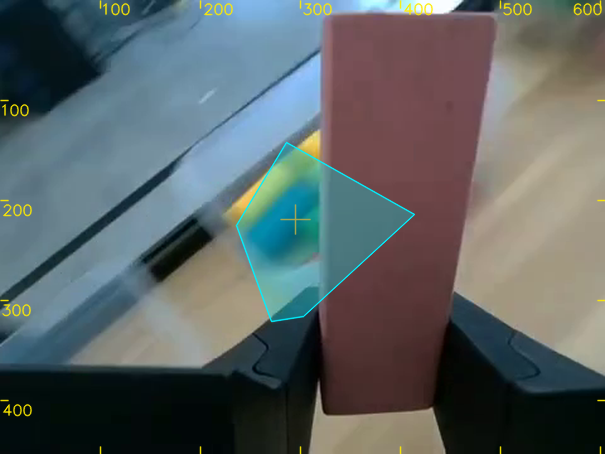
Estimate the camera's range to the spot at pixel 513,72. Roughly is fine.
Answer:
Approx. 14 inches
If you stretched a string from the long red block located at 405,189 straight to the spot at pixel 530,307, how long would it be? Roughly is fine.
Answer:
Approx. 9 inches
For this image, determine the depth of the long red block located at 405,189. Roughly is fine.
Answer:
Approx. 3 inches
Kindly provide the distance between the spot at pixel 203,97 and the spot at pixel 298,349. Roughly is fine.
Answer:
Approx. 84 inches
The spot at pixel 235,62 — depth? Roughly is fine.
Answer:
Approx. 84 inches
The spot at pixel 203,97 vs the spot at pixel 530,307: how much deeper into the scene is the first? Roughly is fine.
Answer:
Approx. 70 inches
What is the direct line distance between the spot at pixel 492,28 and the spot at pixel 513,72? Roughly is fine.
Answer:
Approx. 14 inches
